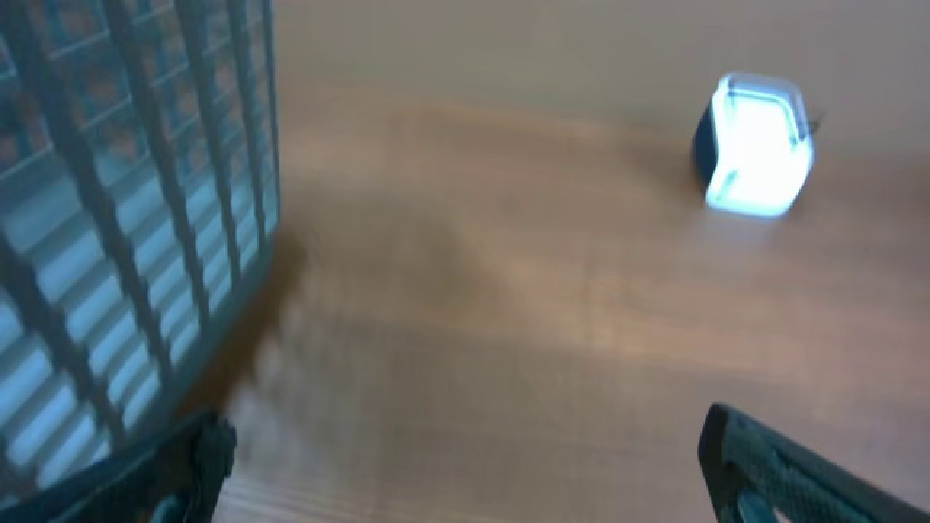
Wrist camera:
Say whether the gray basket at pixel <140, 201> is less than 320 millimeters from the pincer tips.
yes
